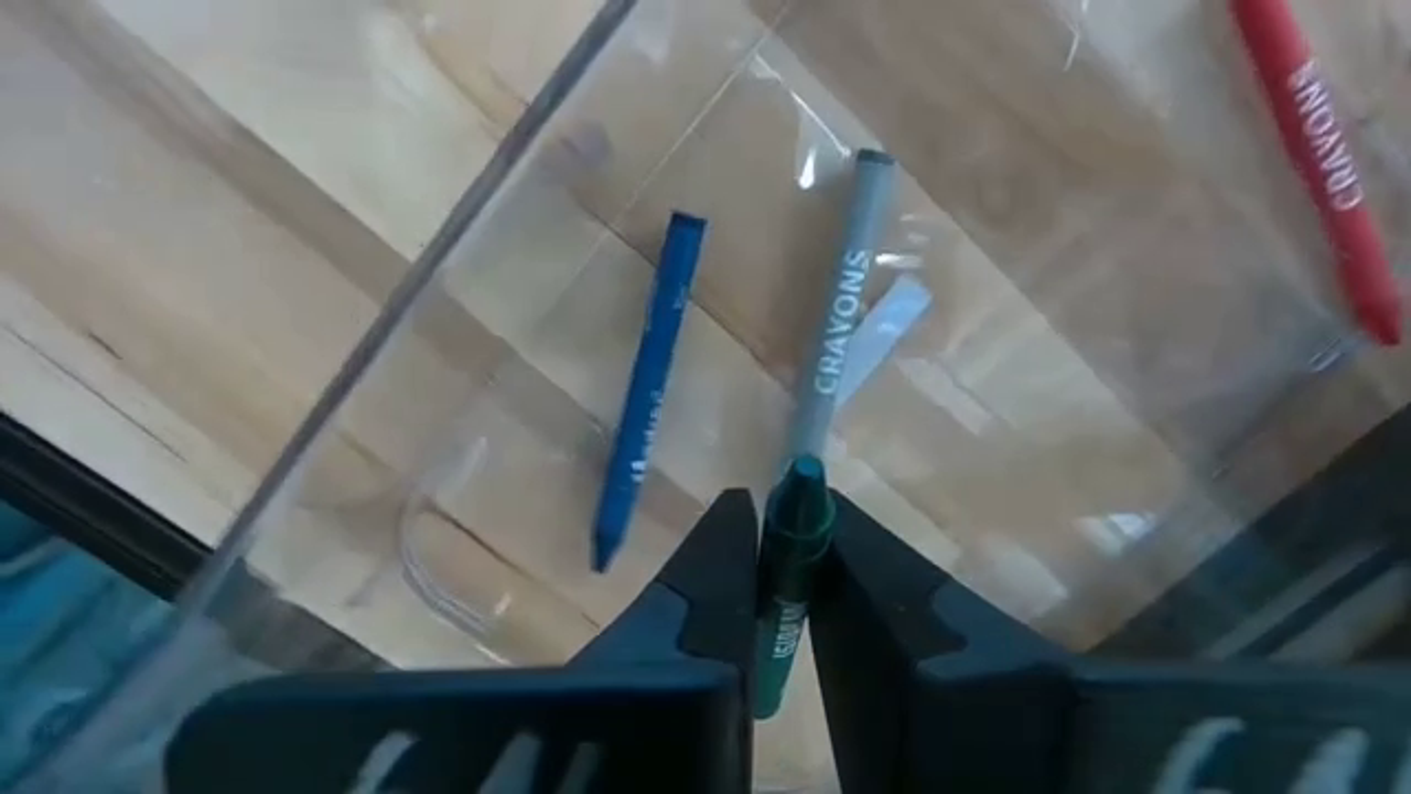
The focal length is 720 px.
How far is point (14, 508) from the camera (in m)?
0.18
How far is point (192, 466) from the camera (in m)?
0.17
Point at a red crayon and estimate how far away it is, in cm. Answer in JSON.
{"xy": [1321, 133], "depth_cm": 14.5}
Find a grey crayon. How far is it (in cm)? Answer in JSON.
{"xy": [845, 287], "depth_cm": 15.7}
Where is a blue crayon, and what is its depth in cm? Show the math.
Position in the image: (642, 398)
Endpoints: (599, 572), (689, 215)
Span in pixels = sqrt((689 - 599)^2 + (572 - 215)^2) = 368 px
True span: about 9.1 cm
Distance from the camera = focal length * true span / span in pixels = 720 * 9.1 / 368 = 17.8 cm
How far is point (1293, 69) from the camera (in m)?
0.14
